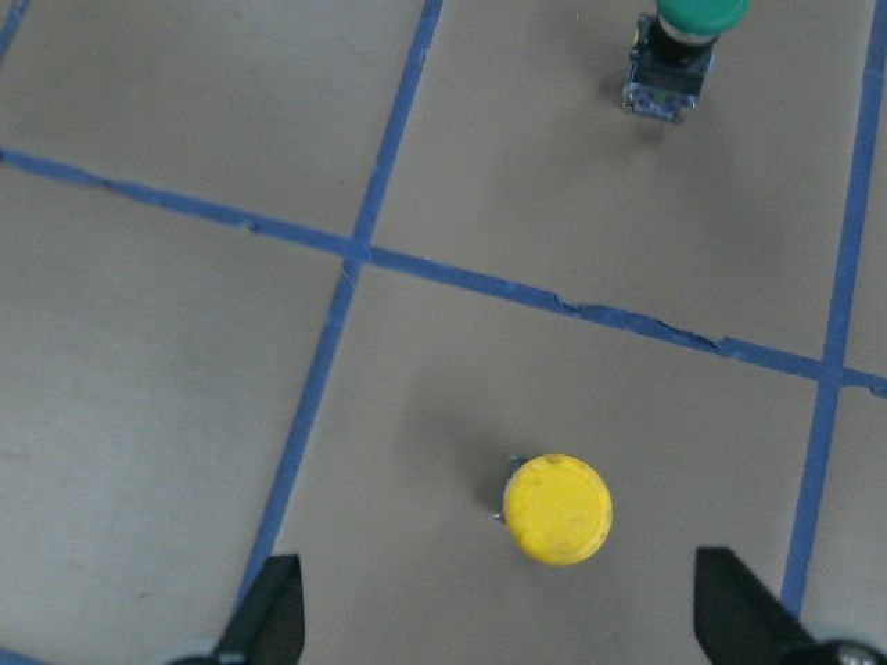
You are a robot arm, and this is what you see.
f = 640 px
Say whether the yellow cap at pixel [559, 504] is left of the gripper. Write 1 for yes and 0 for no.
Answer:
0
